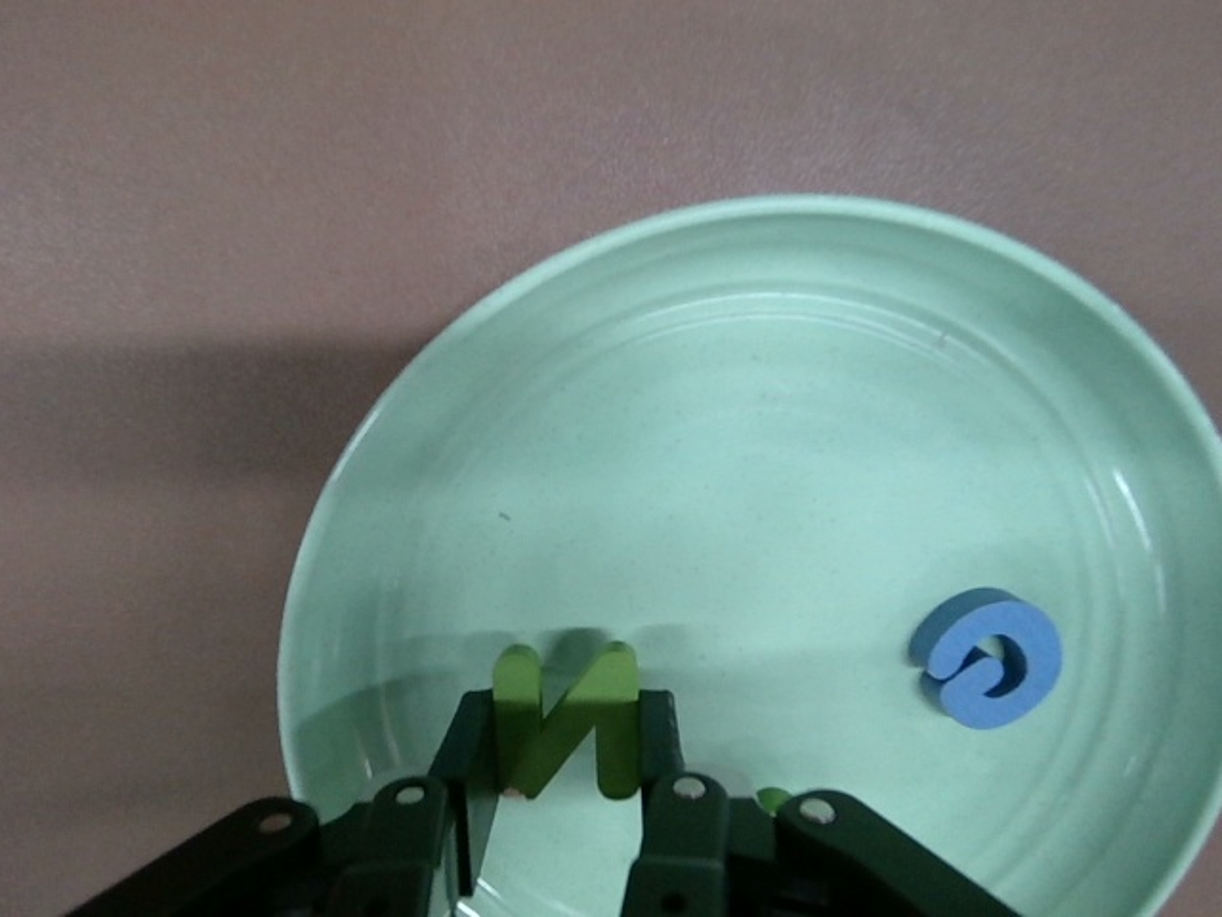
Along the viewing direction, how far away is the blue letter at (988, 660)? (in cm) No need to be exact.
16 cm.
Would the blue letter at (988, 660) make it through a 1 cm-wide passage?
No.
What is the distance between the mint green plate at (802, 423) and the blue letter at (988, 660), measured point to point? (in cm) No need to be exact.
7 cm.
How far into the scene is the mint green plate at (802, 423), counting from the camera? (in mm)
157 mm.
